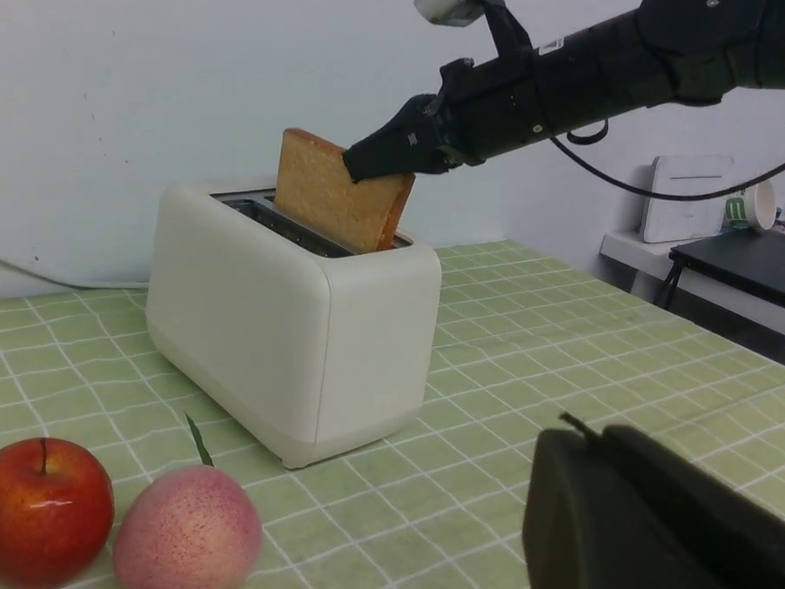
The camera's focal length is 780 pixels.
1. Is the bread machine's width under 41 cm?
[A] No [B] Yes
[B] Yes
2. The bread machine — depth?
[A] 25.1 cm [B] 12.1 cm [C] 52.2 cm [D] 108.2 cm
[C] 52.2 cm
